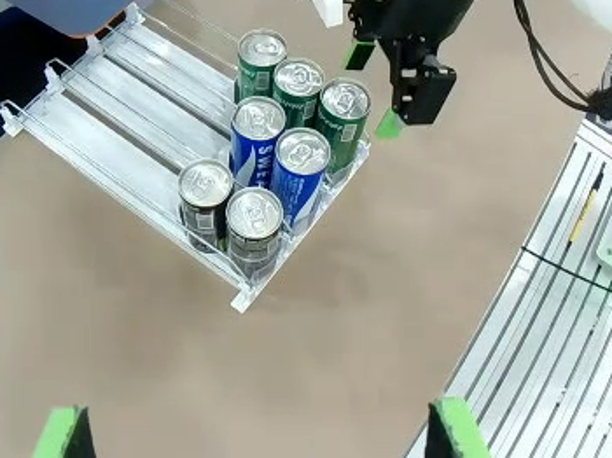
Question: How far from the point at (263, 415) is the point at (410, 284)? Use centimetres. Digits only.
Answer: 21.7

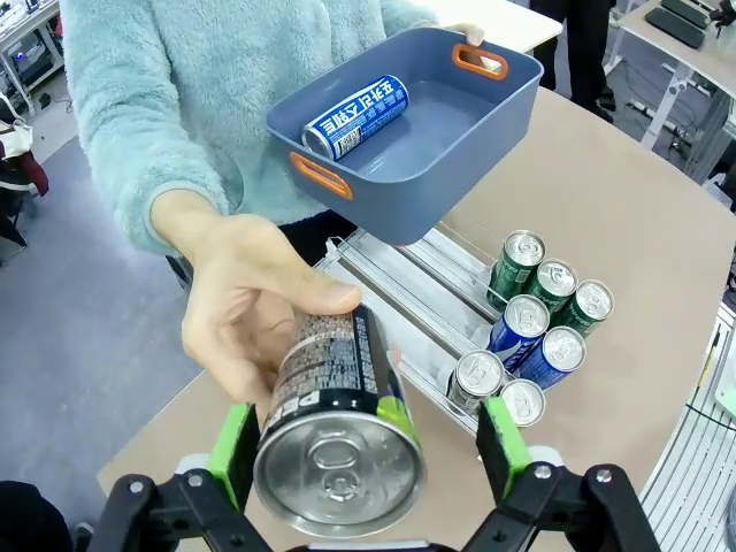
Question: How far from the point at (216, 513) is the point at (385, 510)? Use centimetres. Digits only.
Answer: 5.7

